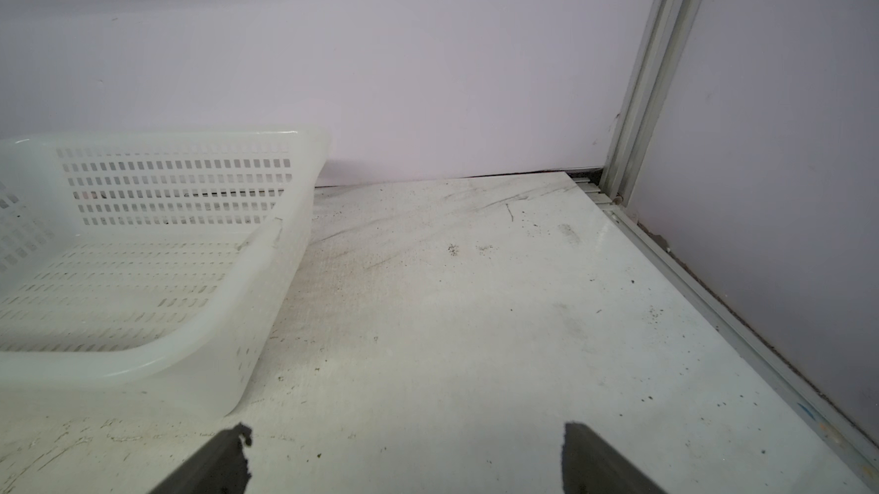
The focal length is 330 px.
Question: Which way must you shift to be aligned with the white perforated basket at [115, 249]: left or right?
A) right
B) left
Answer: B

Question: At what distance from the camera does the white perforated basket appear?
A) 60 centimetres
B) 36 centimetres
Answer: B

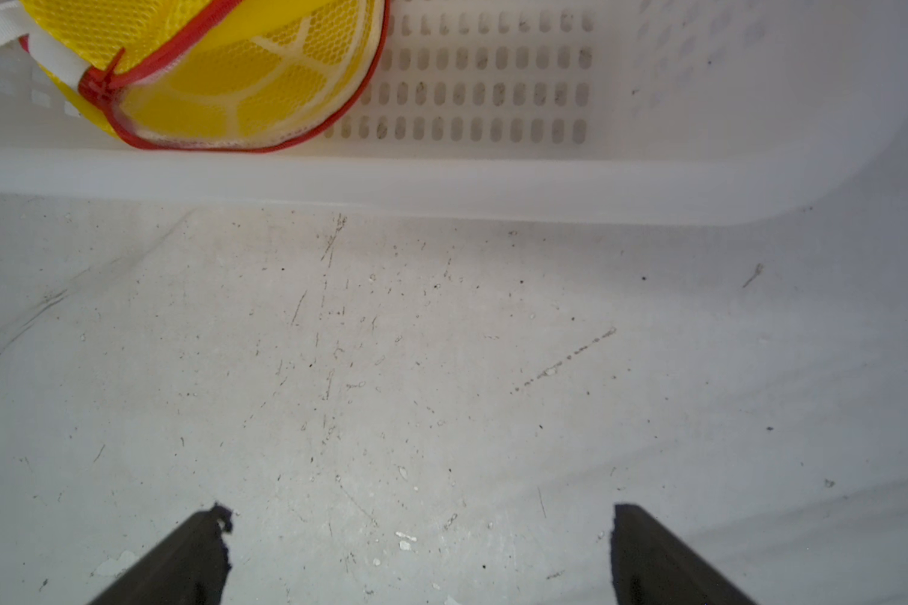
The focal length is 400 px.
Question: Which way must you shift to be aligned with the white basket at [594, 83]: left or right?
A) right
B) left
Answer: A

Question: At what distance from the camera does the white basket appear?
A) 32 centimetres
B) 19 centimetres
Answer: B

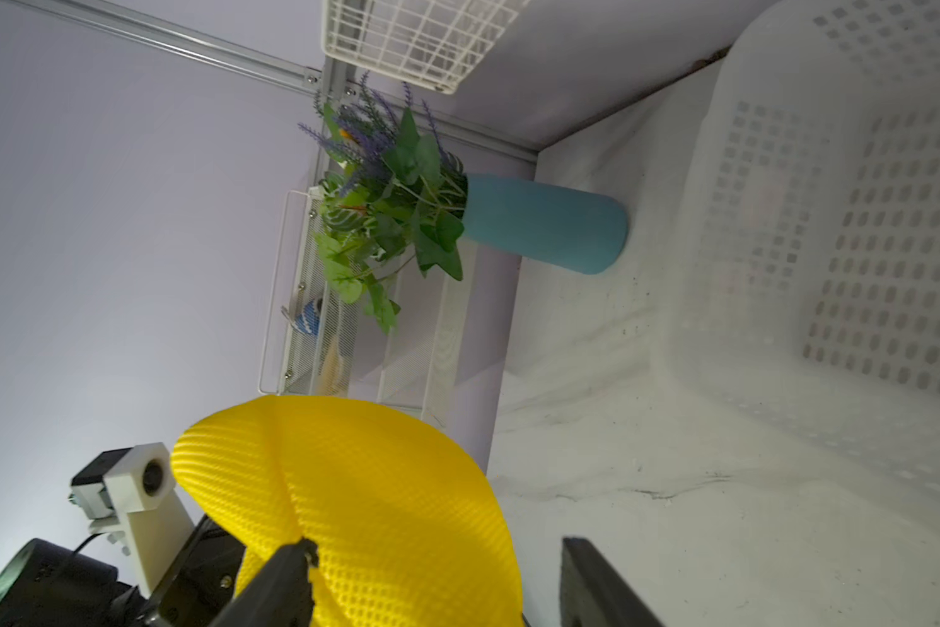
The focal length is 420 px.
Question: Which way must you shift to be aligned with the white perforated basket at [858, 313]: left or right?
A) right
B) left
Answer: A

Question: At what distance from the camera does the white perforated basket at [858, 313] appear?
A) 19 centimetres
B) 30 centimetres
C) 13 centimetres
D) 8 centimetres
Answer: B

